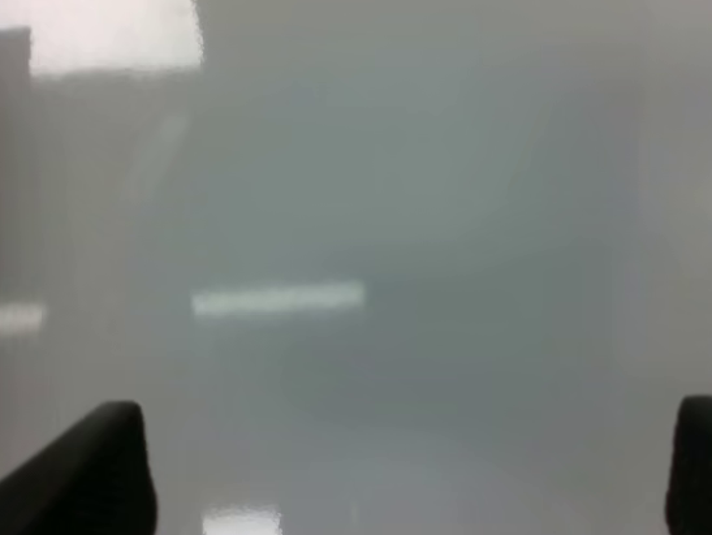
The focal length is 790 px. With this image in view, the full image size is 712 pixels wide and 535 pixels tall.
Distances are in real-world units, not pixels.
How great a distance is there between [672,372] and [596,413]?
0.032 m

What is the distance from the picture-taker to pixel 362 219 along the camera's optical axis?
0.945 ft

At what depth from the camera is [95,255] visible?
283 millimetres

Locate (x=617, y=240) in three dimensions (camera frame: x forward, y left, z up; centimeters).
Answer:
(29.4, -9.7, 1.0)

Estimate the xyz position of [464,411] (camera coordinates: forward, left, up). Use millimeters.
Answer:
(298, -41, -54)

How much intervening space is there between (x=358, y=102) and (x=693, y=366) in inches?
6.24

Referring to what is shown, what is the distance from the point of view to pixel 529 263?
29.5 cm

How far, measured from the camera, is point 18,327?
0.284 m

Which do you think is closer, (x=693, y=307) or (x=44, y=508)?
(x=44, y=508)

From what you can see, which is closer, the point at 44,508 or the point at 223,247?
the point at 44,508

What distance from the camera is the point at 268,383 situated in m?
0.293

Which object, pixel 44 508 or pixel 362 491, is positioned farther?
pixel 362 491

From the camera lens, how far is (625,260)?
0.967 feet

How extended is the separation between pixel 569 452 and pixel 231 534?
13.0 cm

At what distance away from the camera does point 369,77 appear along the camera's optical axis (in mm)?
281

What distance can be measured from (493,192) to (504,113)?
0.093ft

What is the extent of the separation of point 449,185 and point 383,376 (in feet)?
0.246

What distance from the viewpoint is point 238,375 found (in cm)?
29.2

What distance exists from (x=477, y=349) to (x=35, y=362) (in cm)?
15.8

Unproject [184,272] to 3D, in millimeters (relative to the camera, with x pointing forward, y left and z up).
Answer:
(286, 61, -2)

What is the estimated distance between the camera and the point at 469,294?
0.295 meters
